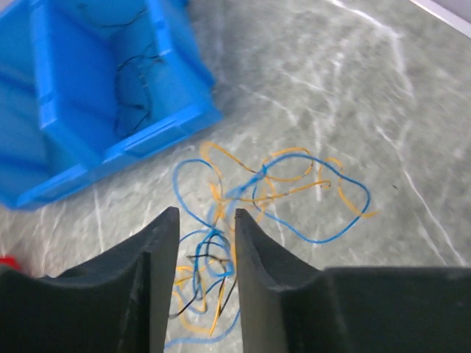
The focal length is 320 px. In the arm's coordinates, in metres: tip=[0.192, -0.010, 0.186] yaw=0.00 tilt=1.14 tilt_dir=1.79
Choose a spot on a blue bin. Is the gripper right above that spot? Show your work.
Blue bin: at (89, 81)
Spot straight below the gripper: (293, 231)
Error right in the picture ≈ -0.228 m
Error up in the picture ≈ 0.184 m
Picture right, in the arm's axes = (cos(yaw), sin(yaw)) = (cos(0.00), sin(0.00)) = (1.000, 0.000)
Picture up, in the arm's axes = (-sin(yaw), cos(yaw)) = (0.000, 1.000)
Move = error right * picture right + error up * picture up = -0.228 * (1.000, 0.000) + 0.184 * (0.000, 1.000) = (-0.228, 0.184) m
Goal = tip + move = (0.192, -0.010) + (-0.228, 0.184) = (-0.036, 0.174) m
Length of the move = sqrt((-0.228)^2 + 0.184^2) = 0.293 m
Lined up (within 0.02 m)? 0.293 >= 0.02, so no
